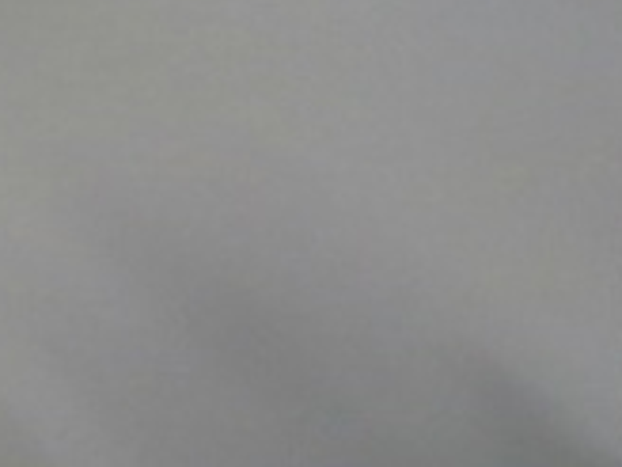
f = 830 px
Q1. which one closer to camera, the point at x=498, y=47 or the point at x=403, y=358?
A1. the point at x=403, y=358

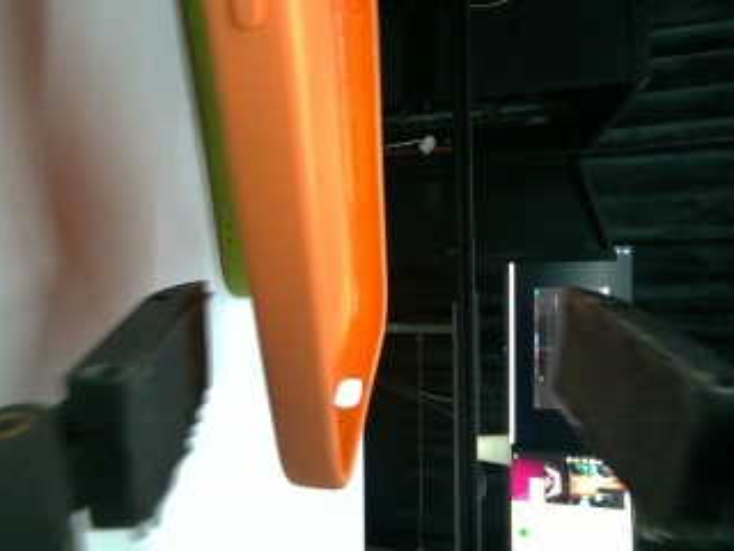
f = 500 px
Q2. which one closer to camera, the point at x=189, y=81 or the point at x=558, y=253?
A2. the point at x=189, y=81

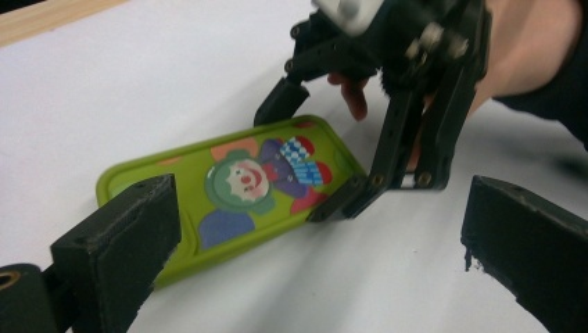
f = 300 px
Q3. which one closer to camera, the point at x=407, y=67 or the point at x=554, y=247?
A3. the point at x=554, y=247

